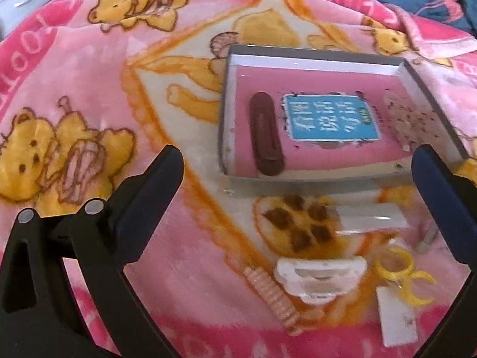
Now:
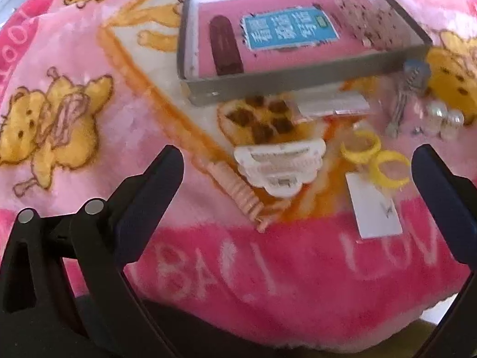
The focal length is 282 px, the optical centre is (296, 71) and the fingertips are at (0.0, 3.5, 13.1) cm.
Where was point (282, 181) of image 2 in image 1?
[320, 295]
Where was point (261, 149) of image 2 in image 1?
[304, 264]
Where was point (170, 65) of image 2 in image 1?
[202, 138]
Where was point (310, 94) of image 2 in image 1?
[349, 200]
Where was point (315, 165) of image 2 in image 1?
[353, 282]
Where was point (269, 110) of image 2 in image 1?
[309, 215]
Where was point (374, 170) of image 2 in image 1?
[404, 289]
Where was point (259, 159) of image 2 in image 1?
[302, 274]
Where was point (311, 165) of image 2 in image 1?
[349, 282]
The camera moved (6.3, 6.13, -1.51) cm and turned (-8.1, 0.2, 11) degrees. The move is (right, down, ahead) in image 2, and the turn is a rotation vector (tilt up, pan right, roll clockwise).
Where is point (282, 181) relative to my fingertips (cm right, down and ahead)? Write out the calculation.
In image 1: (320, 295)
Lens distortion: too large to triangulate
Depth ≈ 22.0 cm
Right of the camera ≈ -1.1 cm
Down from the camera ≈ 9.1 cm
Offset = (right, down, depth) − fingertips = (-1.1, 9.1, 22.0) − (0.0, 3.5, 13.1) = (-1.1, 5.6, 8.9) cm
Between the fingers? no
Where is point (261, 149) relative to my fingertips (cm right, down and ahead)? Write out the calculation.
In image 1: (304, 264)
Lens distortion: too large to triangulate
Depth ≈ 22.7 cm
Right of the camera ≈ -2.9 cm
Down from the camera ≈ 6.5 cm
Offset = (right, down, depth) − fingertips = (-2.9, 6.5, 22.7) − (0.0, 3.5, 13.1) = (-2.9, 3.0, 9.6) cm
Between the fingers? no
